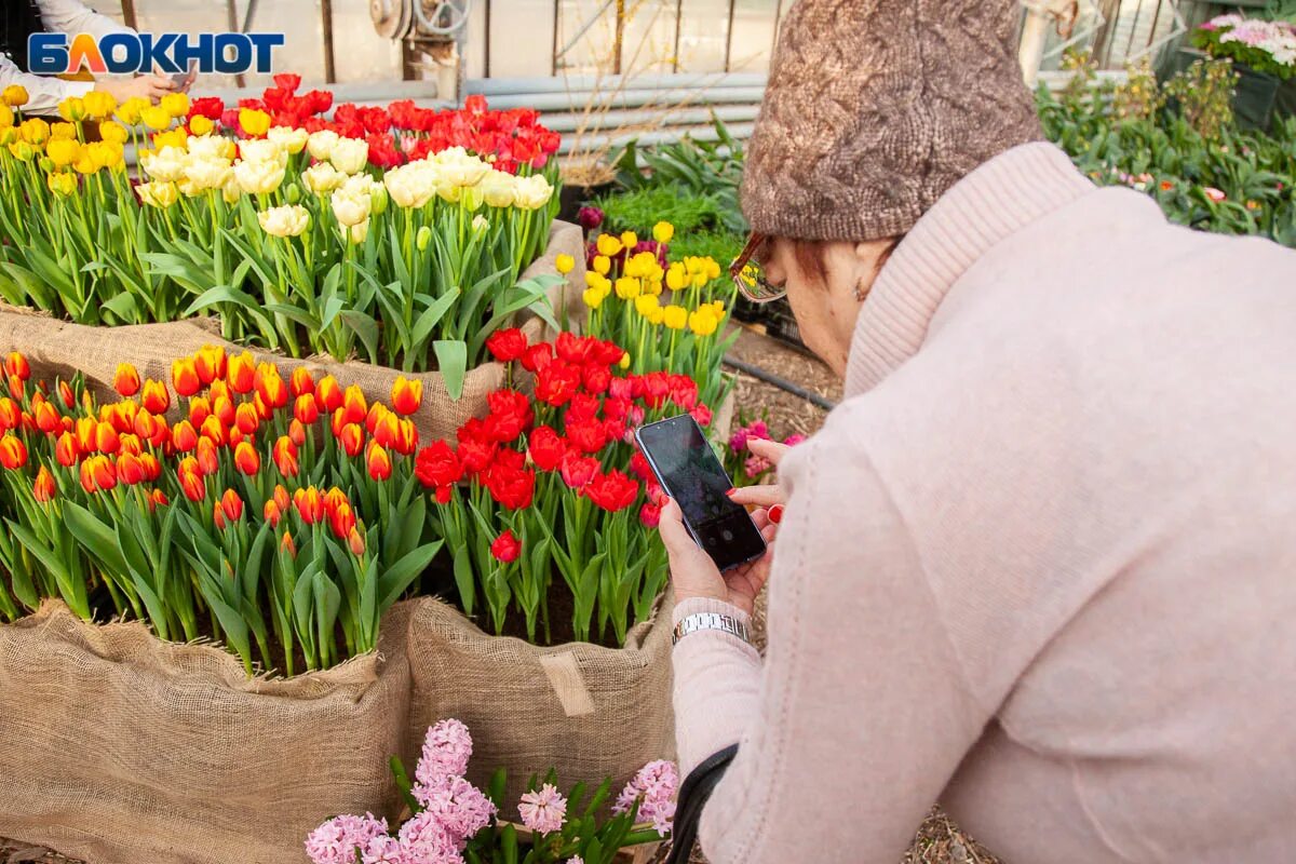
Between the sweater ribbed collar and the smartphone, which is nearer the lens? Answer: The sweater ribbed collar, it seems.
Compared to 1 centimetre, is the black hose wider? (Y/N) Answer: Y
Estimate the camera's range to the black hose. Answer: Approximately 298 centimetres.
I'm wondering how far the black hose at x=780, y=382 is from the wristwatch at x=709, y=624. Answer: Around 173 centimetres.
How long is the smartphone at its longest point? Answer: Somewhere around 16 centimetres.
